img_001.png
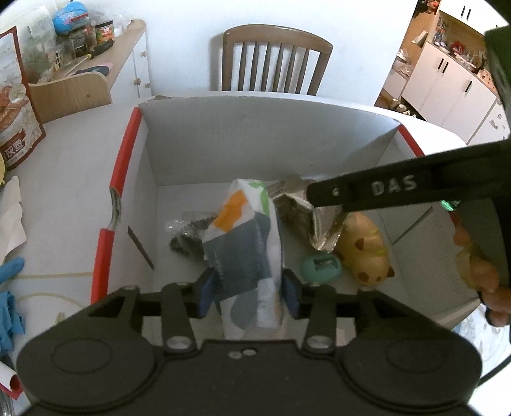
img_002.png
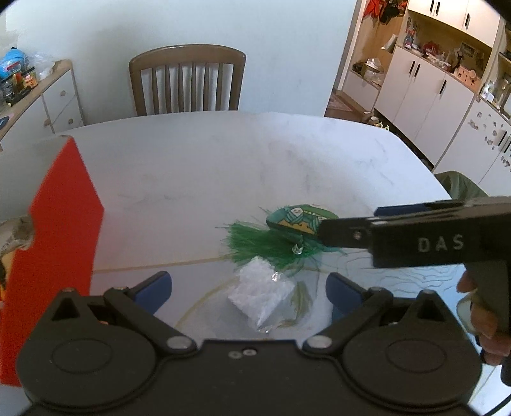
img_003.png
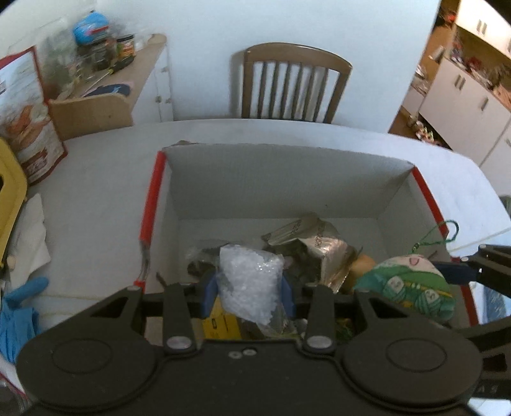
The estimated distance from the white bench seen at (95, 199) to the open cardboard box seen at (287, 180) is 26.1 cm.
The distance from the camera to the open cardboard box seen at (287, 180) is 24.1 cm.
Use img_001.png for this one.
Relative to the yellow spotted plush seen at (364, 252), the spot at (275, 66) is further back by 66.3 cm.
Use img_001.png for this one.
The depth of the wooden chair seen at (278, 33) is 70.3 cm.
